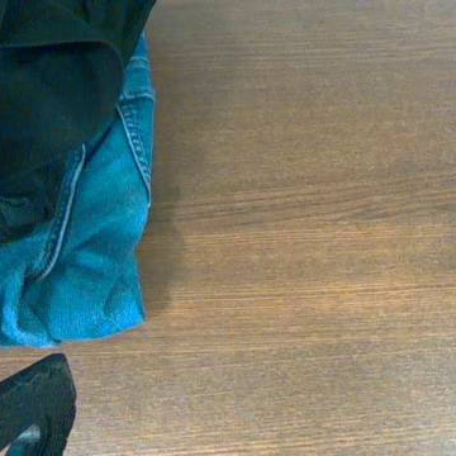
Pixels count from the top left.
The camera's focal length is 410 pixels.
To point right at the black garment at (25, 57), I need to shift 148 millimeters to the left and 57 millimeters up.
